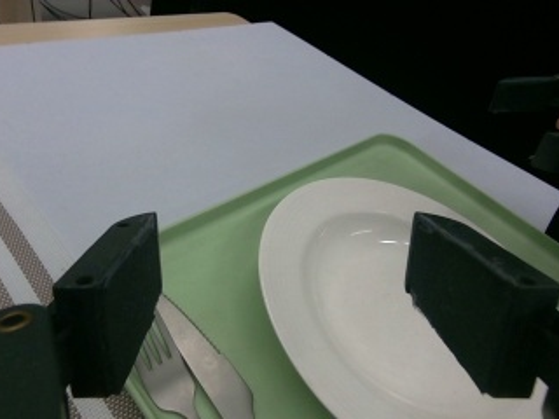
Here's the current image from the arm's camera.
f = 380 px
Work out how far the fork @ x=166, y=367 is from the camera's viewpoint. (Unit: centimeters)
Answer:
About 19.6 centimeters.
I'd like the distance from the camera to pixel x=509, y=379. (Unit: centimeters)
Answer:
About 7.3 centimeters.
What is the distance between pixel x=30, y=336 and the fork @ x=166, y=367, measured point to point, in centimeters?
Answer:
About 15.5 centimeters.
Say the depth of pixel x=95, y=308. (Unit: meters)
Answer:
About 0.064 meters.
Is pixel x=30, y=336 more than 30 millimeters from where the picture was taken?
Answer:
Yes.
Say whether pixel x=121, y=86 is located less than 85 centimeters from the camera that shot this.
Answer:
Yes.
